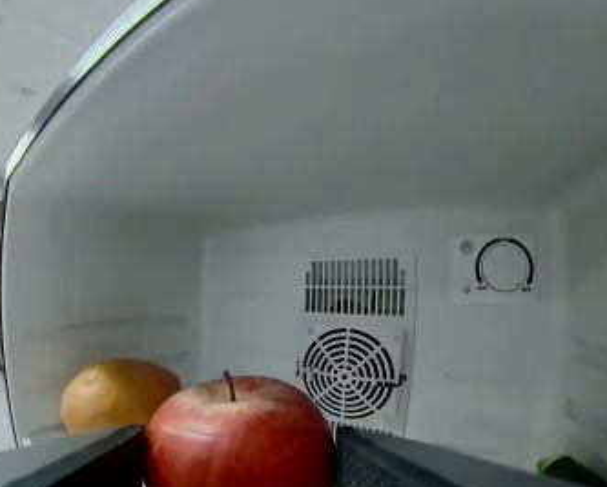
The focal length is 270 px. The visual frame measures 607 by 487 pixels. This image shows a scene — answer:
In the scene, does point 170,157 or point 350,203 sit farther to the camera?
point 350,203

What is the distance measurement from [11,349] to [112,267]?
4.05 inches

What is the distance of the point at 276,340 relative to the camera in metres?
0.254

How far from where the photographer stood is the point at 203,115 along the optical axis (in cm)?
10.9

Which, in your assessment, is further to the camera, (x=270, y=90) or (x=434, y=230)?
(x=434, y=230)

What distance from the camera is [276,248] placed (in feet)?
0.881

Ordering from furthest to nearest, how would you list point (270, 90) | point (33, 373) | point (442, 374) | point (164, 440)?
point (442, 374)
point (33, 373)
point (270, 90)
point (164, 440)

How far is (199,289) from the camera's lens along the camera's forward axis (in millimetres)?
293

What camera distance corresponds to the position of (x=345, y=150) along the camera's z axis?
0.480 ft

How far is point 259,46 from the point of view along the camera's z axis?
0.078m

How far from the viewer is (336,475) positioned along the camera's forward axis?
0.254 ft

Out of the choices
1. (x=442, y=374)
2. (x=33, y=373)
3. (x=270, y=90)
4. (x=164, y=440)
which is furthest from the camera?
(x=442, y=374)

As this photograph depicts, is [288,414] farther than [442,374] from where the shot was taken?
No

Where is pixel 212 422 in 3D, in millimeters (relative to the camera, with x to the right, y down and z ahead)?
(-26, 55, 70)

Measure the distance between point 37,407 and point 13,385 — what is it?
0.025 meters

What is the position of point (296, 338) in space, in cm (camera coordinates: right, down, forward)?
(-0.5, 8.7, 24.6)

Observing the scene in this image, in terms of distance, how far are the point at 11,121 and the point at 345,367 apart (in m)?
3.591

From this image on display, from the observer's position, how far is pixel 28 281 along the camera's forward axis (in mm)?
131

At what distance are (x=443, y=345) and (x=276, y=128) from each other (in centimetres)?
19.3

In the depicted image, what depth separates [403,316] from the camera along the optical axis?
21.8 centimetres

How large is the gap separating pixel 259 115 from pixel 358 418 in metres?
0.232

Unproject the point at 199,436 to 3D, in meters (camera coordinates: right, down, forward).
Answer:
(-0.029, 0.057, 0.065)

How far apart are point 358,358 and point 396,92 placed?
18.8 centimetres
